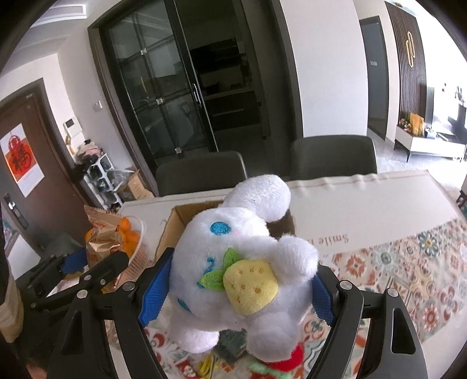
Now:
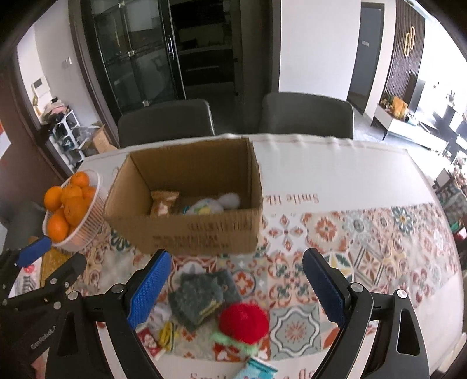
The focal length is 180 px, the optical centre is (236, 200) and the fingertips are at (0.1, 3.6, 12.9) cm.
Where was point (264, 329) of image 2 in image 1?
[297, 358]
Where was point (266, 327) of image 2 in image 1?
[301, 357]
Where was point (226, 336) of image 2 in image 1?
[263, 366]
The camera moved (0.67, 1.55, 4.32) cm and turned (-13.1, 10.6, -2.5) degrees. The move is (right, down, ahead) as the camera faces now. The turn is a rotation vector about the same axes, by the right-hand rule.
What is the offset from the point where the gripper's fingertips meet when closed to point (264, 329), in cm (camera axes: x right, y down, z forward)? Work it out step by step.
Match in image 1: (297, 358)
Lens distortion: too large to triangulate
Estimated depth ~ 21.4 cm
Right of the camera ~ 4.1 cm
Down from the camera ~ 19.0 cm
Offset = (right, down, depth) - fingertips = (4.1, 19.0, 21.4) - (0.1, 3.6, 12.9) = (4.0, 15.4, 8.5) cm
Between the fingers? no
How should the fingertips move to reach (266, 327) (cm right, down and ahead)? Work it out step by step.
Match in image 1: (301, 357)
Lens distortion: too large to triangulate
Estimated depth ~ 22.0 cm
Right of the camera ~ 4.6 cm
Down from the camera ~ 19.2 cm
Offset = (right, down, depth) - fingertips = (4.6, 19.2, 22.0) - (0.1, 3.6, 12.9) = (4.5, 15.6, 9.1) cm
Between the fingers? no
